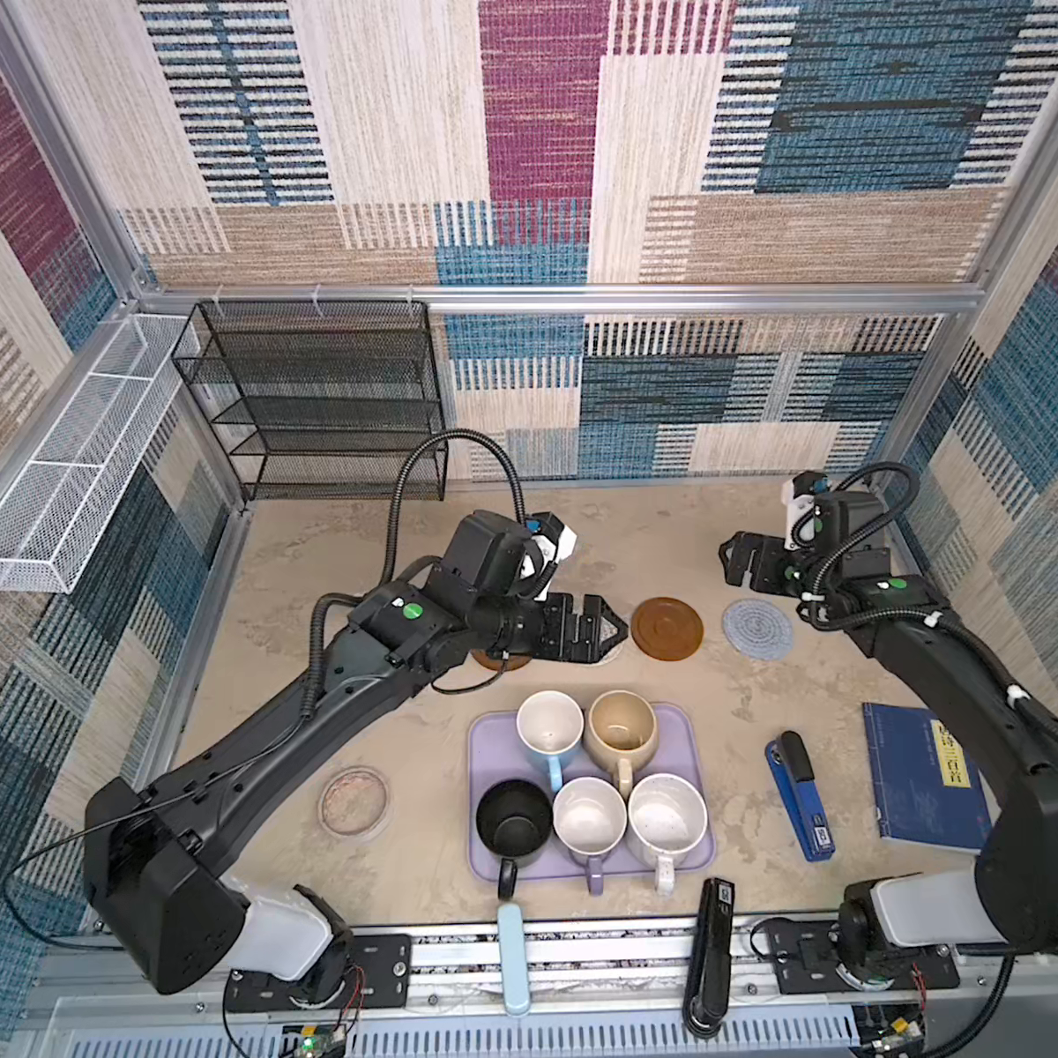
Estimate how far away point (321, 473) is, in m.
1.24
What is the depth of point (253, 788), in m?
0.44
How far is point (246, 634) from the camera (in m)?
1.04
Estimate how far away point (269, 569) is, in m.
1.12
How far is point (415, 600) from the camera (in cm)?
54.0
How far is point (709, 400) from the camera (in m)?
1.15
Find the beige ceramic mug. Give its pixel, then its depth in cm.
(621, 732), 91.4 cm
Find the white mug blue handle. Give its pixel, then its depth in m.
(547, 723), 0.888 m
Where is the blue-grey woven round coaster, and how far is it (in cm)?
(757, 628), 102.6 cm
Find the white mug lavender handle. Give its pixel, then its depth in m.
(590, 815), 0.837 m
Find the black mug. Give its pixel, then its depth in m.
(514, 815), 0.841 m
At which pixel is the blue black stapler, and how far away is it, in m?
(796, 780), 0.842 m
